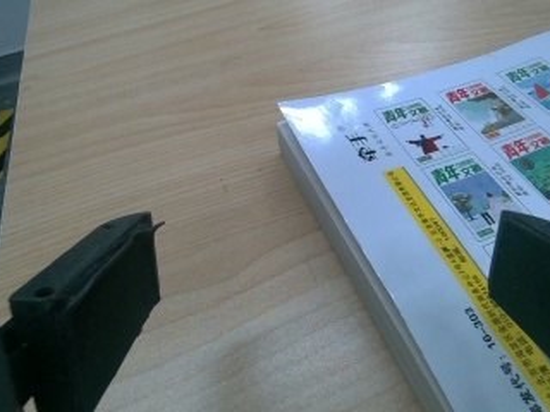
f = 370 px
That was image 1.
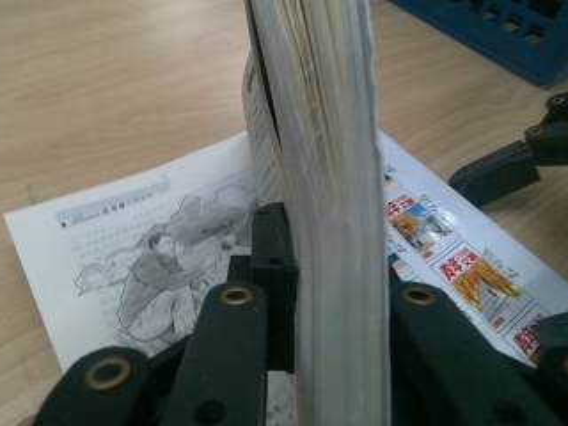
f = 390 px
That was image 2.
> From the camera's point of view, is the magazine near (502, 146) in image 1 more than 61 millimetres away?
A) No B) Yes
B
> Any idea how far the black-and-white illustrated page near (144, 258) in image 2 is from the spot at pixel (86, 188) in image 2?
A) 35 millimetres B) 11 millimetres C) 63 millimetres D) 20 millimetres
C
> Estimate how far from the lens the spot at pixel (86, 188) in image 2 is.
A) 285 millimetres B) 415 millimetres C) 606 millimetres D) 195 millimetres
D
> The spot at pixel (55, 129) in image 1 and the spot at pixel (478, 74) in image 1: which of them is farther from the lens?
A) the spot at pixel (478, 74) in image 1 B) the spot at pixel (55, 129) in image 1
B
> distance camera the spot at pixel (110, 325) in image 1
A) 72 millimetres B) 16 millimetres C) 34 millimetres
A
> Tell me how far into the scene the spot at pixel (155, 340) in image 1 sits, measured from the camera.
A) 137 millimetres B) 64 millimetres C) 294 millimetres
A
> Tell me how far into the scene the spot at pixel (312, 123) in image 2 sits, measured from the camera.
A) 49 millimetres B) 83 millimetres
B
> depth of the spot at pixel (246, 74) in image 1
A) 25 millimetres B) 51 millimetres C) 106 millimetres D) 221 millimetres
D
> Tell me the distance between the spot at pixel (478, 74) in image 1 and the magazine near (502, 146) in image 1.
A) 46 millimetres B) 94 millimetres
A
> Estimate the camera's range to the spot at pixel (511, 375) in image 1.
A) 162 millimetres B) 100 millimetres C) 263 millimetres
B
